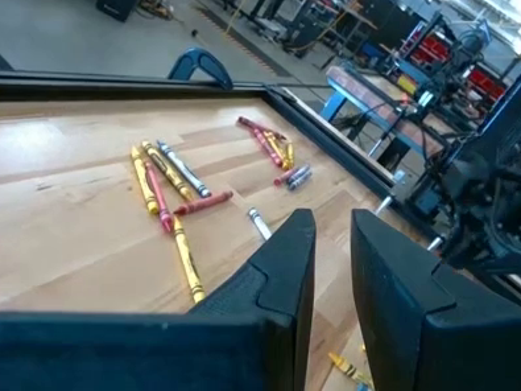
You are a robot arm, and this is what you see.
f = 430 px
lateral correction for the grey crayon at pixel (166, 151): left 151 mm
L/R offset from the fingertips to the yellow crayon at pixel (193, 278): left 92 mm
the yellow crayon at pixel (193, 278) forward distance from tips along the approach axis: 184 mm
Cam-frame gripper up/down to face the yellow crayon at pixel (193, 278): down
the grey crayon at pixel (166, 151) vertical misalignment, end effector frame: down 95 mm
